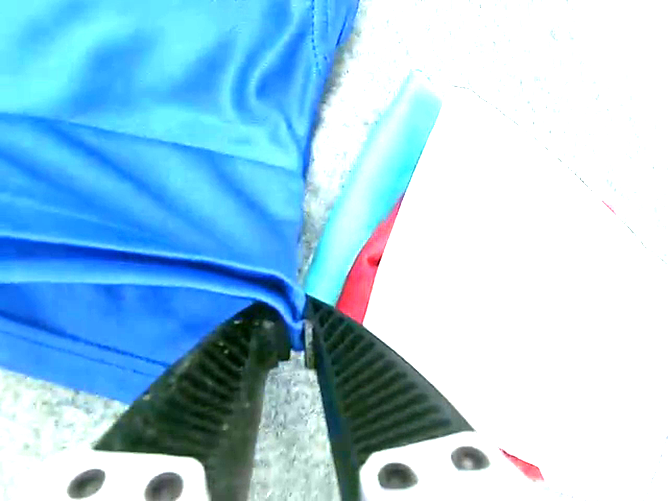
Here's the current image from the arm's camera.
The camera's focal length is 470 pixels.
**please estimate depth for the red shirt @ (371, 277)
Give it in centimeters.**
That's 19.0 centimetres.

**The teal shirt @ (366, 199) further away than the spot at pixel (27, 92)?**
yes

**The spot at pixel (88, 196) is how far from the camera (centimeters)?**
16.7 centimetres, roughly.

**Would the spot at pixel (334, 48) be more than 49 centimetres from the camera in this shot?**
no

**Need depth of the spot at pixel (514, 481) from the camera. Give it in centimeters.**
Roughly 7.2 centimetres.

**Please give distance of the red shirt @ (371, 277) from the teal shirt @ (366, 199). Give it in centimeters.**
It comes to 4.4 centimetres.

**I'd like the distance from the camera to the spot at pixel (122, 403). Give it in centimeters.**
The camera is 17.5 centimetres from the spot at pixel (122, 403).

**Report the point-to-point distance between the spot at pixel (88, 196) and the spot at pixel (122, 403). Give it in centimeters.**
The distance is about 7.6 centimetres.

